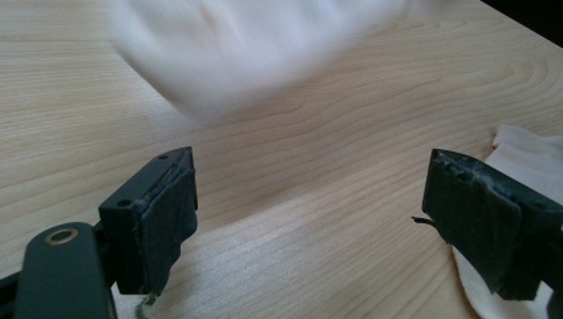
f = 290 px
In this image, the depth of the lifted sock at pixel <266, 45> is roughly 22.1 cm.
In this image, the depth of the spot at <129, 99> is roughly 15.2 cm.
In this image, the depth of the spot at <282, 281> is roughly 11.2 cm.
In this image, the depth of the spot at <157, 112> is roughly 15.1 cm.
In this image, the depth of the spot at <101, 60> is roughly 16.6 cm.
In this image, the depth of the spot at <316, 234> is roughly 12.8 cm.
